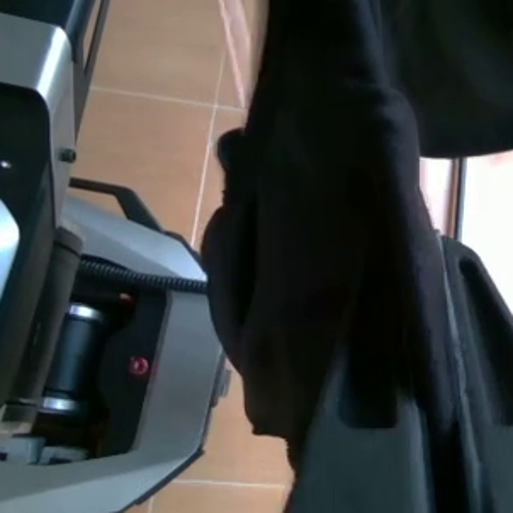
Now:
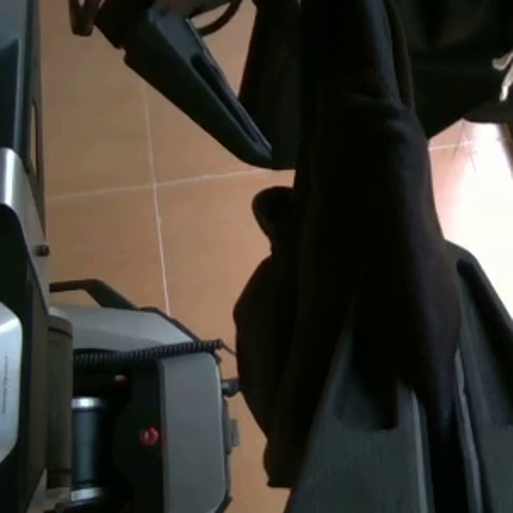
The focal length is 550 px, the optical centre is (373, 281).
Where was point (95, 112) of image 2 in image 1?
[176, 14]
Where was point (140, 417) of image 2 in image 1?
[135, 341]
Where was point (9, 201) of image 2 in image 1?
[43, 89]
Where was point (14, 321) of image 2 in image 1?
[12, 230]
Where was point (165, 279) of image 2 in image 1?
[199, 207]
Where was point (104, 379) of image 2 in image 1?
[108, 294]
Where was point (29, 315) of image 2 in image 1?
[32, 226]
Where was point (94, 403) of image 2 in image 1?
[92, 315]
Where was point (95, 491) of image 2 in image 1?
[71, 404]
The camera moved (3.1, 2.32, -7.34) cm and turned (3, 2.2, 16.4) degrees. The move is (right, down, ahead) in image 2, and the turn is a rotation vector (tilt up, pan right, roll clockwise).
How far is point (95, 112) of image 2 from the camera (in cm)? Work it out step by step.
In image 1: (176, 14)
Lens distortion: small
Corrected for the turn = (176, 14) rotated by (-3, -2.2, -16.4) degrees = (93, 113)
Shift in x = 93 − 95 = -2 px, too small to triangulate
Depth ≈ 134.2 cm
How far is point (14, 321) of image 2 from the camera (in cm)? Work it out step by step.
In image 1: (12, 230)
Lens distortion: small
Corrected for the turn = (12, 230) rotated by (-3, -2.2, -16.4) degrees = (-15, 367)
Shift in y = 367 − 321 = 46 px
Pixels from centre = 367 − 281 = 86 px
Depth = (focal length × move down − pixels from centre × move ahead) / shift = (550 × 2.32 − 86 × (-7.34)) / 46 = (1276 − (-631.24)) / 46 = 1907.24 / 46 = 41.5 cm
